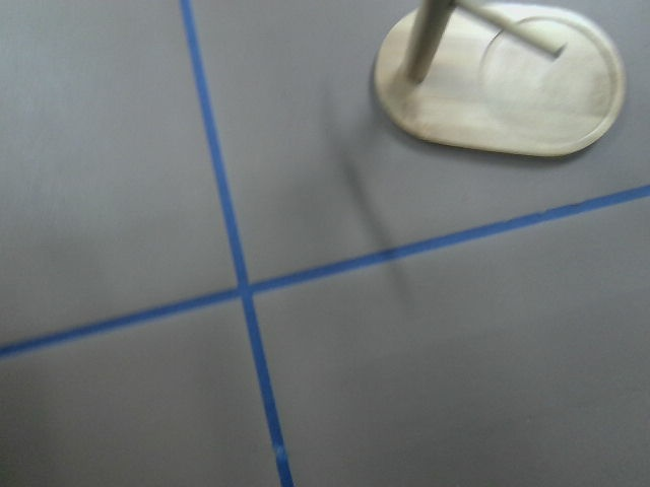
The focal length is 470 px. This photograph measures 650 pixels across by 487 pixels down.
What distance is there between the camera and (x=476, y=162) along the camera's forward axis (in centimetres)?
41.9

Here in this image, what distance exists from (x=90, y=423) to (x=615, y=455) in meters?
0.434

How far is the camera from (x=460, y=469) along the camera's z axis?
384mm

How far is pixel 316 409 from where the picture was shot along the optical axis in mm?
392

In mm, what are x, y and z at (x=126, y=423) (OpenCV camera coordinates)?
(-165, 147, 392)

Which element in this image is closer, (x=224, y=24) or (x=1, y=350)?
(x=1, y=350)

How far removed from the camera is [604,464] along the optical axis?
384mm

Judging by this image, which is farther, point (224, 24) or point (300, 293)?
point (224, 24)

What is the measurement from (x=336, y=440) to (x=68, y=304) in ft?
0.838

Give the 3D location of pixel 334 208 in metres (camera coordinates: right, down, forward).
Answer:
(0.008, -0.033, 0.415)

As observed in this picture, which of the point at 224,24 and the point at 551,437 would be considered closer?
the point at 551,437

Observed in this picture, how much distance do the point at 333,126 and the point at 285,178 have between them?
0.210 feet

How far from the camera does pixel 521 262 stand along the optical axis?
0.407 m

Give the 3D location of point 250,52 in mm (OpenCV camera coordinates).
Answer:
(-69, -179, 436)

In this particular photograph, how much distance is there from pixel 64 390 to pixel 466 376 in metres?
0.337

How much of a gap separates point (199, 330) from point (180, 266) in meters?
0.058

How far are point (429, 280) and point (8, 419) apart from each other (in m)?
0.373

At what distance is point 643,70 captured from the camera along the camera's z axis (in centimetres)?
42.9

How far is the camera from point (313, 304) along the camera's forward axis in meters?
0.404

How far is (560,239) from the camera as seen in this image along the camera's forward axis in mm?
409

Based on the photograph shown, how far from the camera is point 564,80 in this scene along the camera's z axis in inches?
16.59
